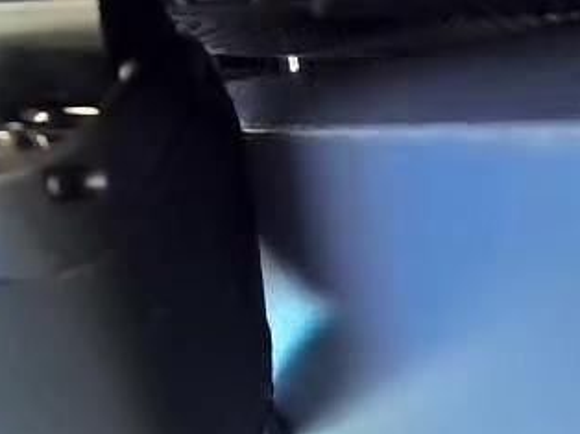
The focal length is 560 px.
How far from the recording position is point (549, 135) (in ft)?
0.146

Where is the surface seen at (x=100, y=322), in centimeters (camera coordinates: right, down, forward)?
(-1.5, 0.9, 4.8)

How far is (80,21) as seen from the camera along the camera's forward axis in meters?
0.044

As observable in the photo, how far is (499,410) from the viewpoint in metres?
0.067

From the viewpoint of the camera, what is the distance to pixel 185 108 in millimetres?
49

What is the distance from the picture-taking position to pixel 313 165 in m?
0.068

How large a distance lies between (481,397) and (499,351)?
0.041ft

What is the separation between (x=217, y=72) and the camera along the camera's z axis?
61 millimetres

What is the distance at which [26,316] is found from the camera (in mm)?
47

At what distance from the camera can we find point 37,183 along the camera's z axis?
0.134 feet

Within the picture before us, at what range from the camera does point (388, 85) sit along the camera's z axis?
69 millimetres

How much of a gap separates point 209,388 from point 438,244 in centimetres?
2.8

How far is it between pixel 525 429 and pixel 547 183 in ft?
0.119

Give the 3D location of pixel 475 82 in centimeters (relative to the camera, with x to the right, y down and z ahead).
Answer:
(2.1, -1.5, 6.0)

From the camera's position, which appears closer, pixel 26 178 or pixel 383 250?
pixel 26 178

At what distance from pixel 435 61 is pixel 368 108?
0.012m

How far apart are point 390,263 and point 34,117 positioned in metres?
0.038

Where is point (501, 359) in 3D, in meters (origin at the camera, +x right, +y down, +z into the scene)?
(0.024, 0.016, 0.060)
